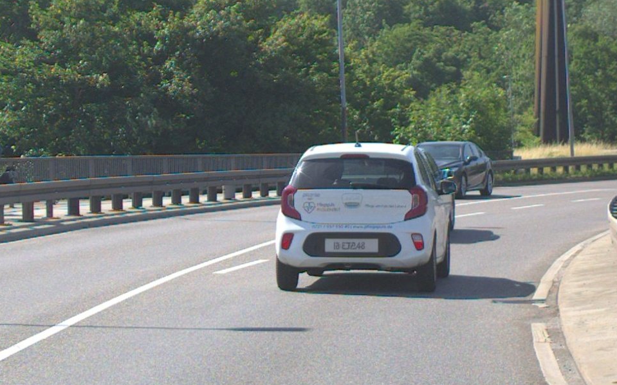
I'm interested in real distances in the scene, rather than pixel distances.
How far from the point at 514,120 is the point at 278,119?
15.7 m

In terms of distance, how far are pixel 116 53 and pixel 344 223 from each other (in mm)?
43358

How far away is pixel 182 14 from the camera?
65492mm

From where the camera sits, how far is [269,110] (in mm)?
67015

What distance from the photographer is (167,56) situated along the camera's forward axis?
66110 mm

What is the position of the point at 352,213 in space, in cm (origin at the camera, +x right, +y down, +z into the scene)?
(42, 21, 2142)

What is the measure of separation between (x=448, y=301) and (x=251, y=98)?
4690 cm

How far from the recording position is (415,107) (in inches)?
3158

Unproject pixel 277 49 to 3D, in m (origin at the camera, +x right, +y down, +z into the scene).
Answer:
(-0.93, -4.34, 67.34)

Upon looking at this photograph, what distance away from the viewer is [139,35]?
6480cm

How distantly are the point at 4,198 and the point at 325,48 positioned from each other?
37149 millimetres

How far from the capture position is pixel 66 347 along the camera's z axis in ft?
51.5

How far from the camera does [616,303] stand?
62.5 ft

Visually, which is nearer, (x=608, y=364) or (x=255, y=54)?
(x=608, y=364)

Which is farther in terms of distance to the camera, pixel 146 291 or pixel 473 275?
pixel 473 275

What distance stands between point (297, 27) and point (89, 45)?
6559 mm

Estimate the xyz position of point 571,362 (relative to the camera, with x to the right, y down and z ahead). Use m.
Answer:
(1.77, 1.14, 14.98)

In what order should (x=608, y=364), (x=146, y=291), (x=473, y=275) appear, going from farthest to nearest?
(x=473, y=275), (x=146, y=291), (x=608, y=364)

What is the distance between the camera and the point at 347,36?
232 feet

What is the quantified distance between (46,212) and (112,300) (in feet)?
54.0

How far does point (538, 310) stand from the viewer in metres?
19.4

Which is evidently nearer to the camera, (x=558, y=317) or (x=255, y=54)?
(x=558, y=317)

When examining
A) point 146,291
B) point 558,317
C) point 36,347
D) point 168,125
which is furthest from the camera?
point 168,125
